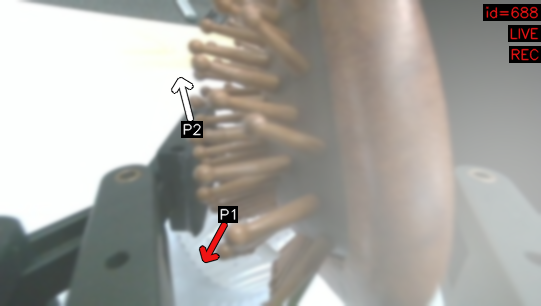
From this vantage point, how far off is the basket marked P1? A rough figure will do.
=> 18cm
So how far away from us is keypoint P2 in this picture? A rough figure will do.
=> 28cm
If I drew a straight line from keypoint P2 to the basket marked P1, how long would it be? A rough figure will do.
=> 18cm
